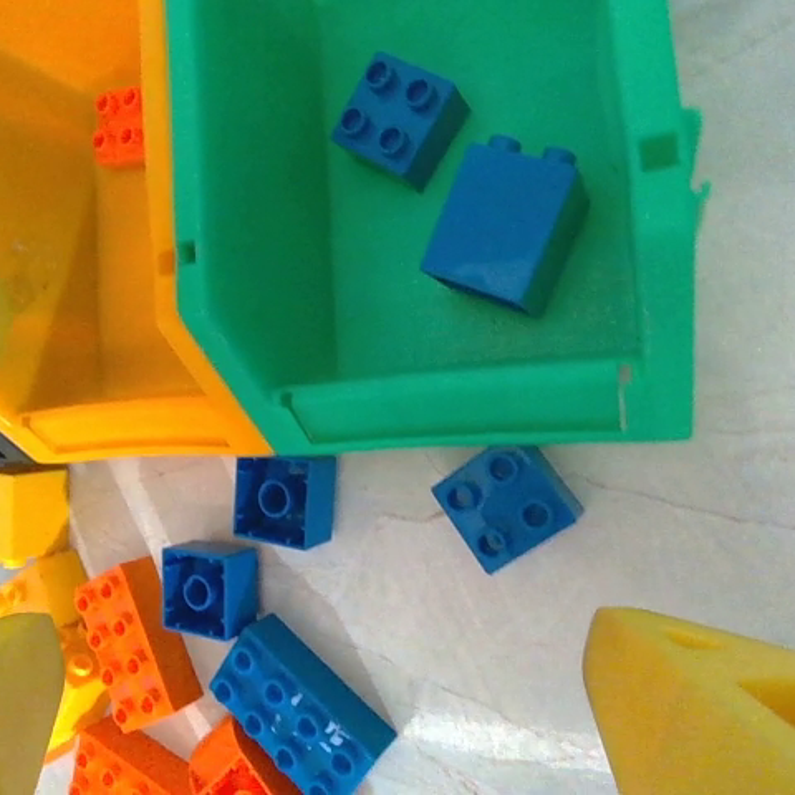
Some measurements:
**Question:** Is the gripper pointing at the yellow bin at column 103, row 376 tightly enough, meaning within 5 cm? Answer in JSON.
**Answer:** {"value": false}

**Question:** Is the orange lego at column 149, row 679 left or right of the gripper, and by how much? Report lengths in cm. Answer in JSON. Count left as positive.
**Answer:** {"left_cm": 6.7}

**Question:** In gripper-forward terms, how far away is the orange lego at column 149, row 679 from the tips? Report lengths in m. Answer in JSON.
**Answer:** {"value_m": 0.116}

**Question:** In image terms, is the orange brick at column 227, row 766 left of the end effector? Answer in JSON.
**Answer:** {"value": true}

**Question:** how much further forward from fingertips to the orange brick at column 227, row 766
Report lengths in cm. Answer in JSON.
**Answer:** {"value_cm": 8.6}

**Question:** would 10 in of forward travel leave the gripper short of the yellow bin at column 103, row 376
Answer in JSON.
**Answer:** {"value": false}

